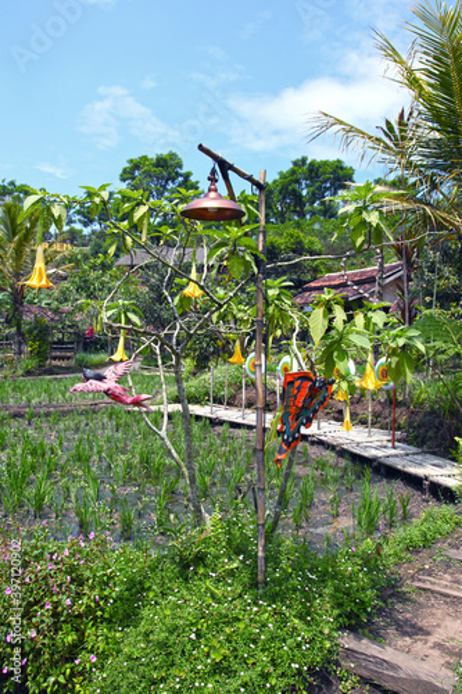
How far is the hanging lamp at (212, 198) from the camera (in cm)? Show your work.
Edge pixels: (180, 212), (245, 212)
Real size: about 30.0 cm
Size in the image = 245 - 180 = 65 px
Focal length: about 470 px
Depth = focal length * real size / size in the image = 470 * 30.0 / 65 = 216.9 cm
